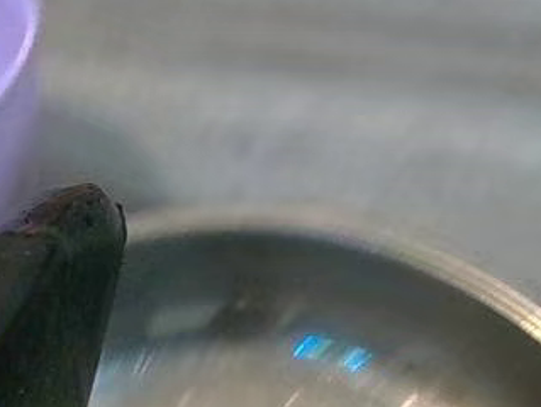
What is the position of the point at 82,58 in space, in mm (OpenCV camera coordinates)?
(-63, -49, 230)

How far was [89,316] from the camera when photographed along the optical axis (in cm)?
8.5

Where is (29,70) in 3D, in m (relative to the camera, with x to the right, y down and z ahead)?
(-0.043, -0.024, 0.123)

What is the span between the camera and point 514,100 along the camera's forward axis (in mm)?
213

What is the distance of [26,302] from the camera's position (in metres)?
0.068

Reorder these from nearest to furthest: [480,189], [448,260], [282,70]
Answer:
1. [448,260]
2. [480,189]
3. [282,70]

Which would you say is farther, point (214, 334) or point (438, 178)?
point (438, 178)

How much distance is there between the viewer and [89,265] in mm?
84

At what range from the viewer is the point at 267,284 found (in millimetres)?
136

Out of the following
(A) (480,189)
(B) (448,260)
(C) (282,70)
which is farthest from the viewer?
(C) (282,70)

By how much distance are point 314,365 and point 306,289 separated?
0.015m

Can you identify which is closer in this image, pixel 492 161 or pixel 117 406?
pixel 117 406

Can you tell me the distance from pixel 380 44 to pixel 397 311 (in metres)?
0.131

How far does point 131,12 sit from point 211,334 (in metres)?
0.157

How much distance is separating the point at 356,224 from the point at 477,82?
0.361 feet

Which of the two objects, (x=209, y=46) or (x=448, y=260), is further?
(x=209, y=46)

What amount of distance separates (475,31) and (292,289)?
5.96 inches

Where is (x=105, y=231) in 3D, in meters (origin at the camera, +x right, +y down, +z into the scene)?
(-0.022, 0.004, 0.093)

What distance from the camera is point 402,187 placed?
18.3 cm

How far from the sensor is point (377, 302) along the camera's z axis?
132mm

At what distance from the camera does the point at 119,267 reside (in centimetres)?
10.1

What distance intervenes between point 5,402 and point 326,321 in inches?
3.13

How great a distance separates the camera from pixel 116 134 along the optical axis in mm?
199
